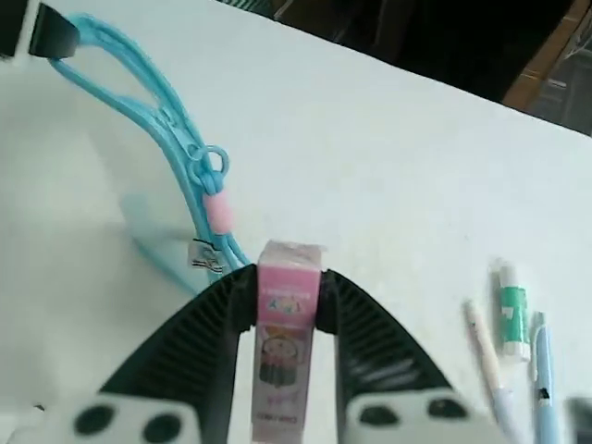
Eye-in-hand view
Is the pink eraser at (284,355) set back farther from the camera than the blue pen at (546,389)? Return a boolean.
False
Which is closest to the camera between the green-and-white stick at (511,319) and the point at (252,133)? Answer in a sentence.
Of the two, the green-and-white stick at (511,319) and the point at (252,133), the one nearest the camera is the green-and-white stick at (511,319).
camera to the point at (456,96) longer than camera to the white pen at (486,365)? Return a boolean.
True
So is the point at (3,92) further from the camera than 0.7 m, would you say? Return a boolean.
False
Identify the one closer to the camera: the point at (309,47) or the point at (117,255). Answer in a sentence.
Looking at the point at (309,47) and the point at (117,255), the camera sits closer to the point at (117,255).
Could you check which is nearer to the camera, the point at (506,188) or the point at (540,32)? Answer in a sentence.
Of the point at (506,188) and the point at (540,32), the lower depth value goes to the point at (506,188).
